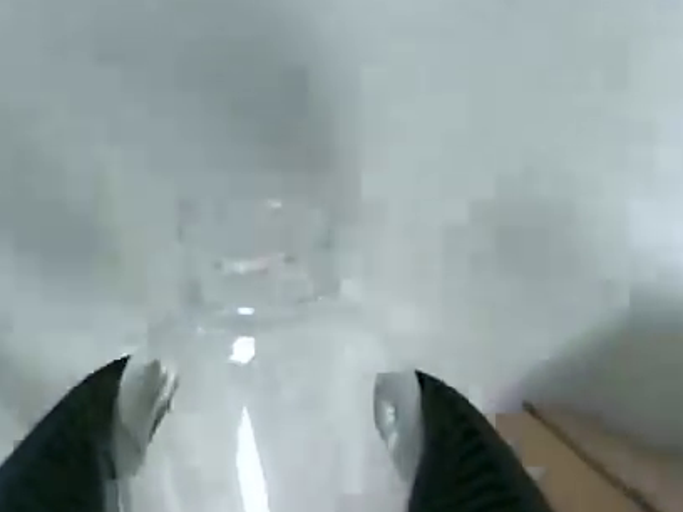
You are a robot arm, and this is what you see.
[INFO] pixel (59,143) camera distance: 13 cm
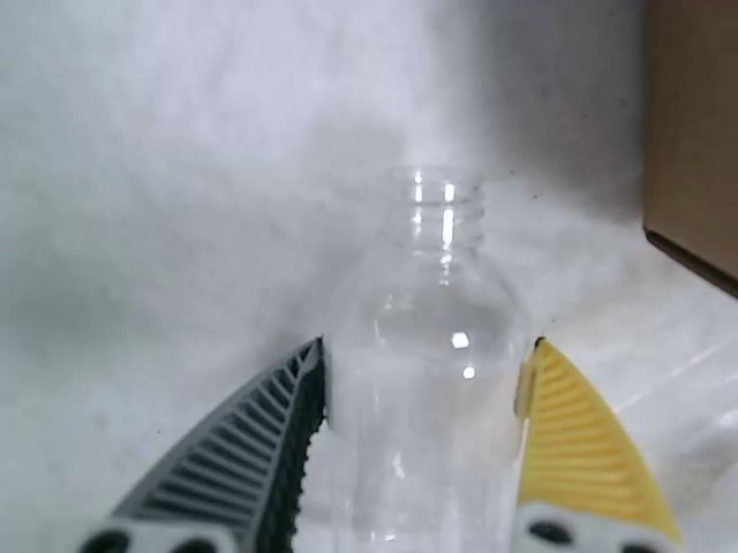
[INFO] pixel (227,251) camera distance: 12 cm
